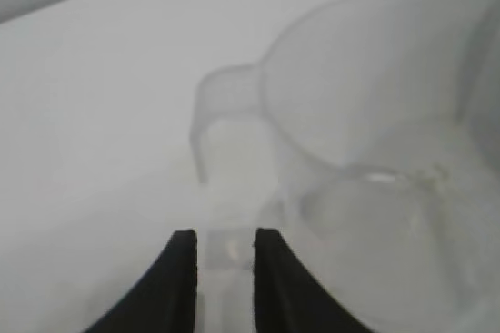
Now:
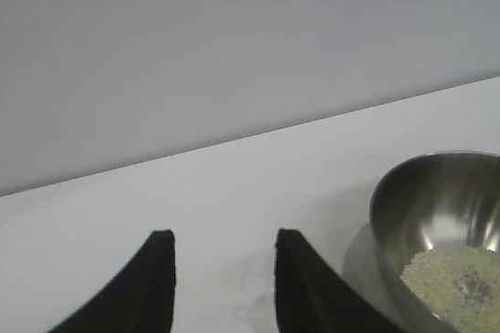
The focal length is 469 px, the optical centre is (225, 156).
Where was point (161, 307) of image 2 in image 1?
on the gripper
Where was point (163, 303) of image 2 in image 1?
on the gripper
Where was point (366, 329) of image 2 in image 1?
on the gripper
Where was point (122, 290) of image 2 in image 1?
on the gripper
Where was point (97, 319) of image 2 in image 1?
on the gripper
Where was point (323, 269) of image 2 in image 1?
on the gripper
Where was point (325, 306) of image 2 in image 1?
on the gripper
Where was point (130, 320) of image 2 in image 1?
on the gripper
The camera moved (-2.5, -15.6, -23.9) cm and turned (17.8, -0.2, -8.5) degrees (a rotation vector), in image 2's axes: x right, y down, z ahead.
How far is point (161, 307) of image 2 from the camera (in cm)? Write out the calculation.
Match in image 1: it moves with the camera, so can't triangulate
Depth ~ 10.1 cm
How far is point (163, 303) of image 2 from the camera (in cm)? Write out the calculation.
Match in image 1: it moves with the camera, so can't triangulate
Depth ~ 10.3 cm
